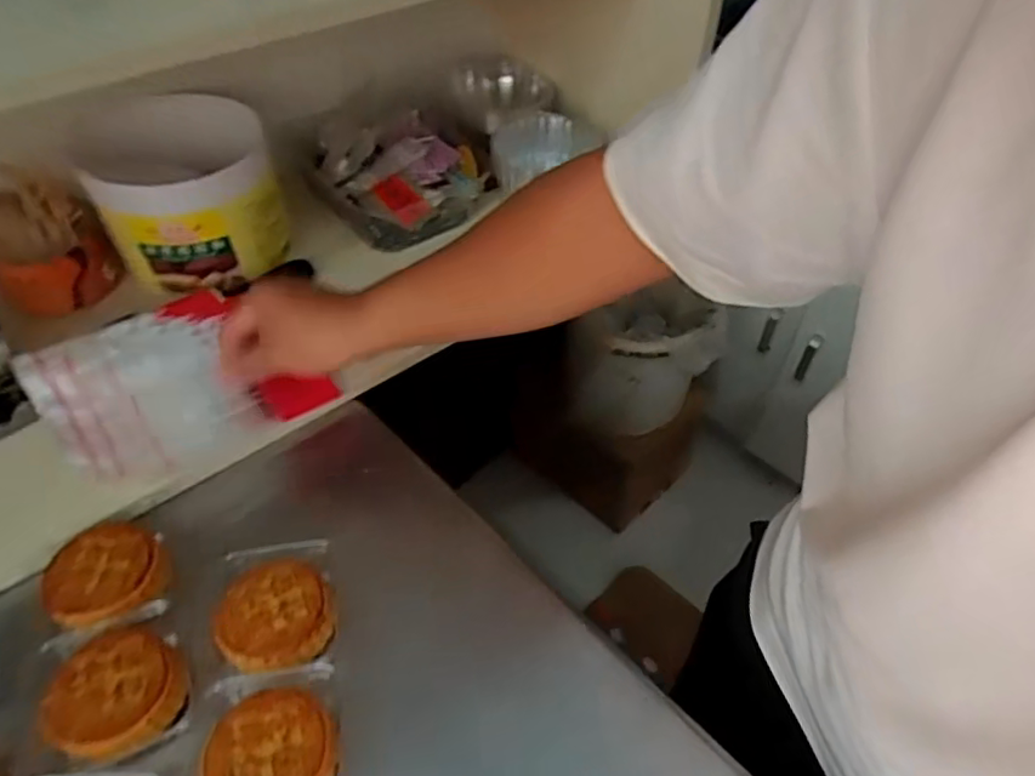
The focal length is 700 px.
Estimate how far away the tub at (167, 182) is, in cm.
59.3
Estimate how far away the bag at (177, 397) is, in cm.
52.6
